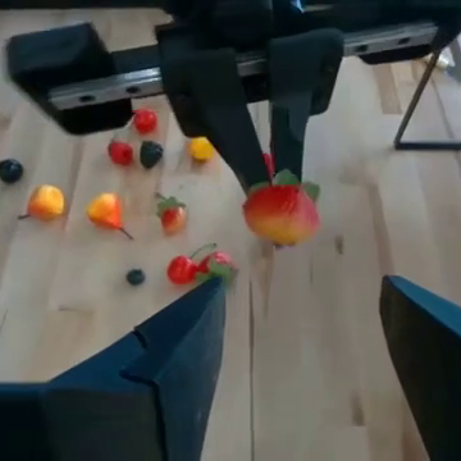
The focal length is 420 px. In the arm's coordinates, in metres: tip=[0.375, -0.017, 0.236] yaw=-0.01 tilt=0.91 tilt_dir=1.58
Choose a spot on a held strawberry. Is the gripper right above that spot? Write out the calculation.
Held strawberry: pixel (281, 210)
Going straight down, the gripper lands at: (294, 422)
Offset right in the picture ≈ -0.006 m
Offset up in the picture ≈ 0.037 m
Picture right, in the arm's axes = (cos(yaw), sin(yaw)) = (cos(-0.01), sin(-0.01)) = (1.000, -0.010)
Picture up, in the arm's axes = (-sin(yaw), cos(yaw)) = (0.010, 1.000)
Move = offset right · picture right + offset up · picture up = -0.006 · (1.000, -0.010) + 0.037 · (0.010, 1.000) = (-0.006, 0.037) m
New position = tip + move = (0.375, -0.017) + (-0.006, 0.037) = (0.369, 0.020) m
Length of the move = √((-0.006)² + 0.037²) = 0.037 m
Lined up (within 0.02 m)? 0.037 ≥ 0.02, so no
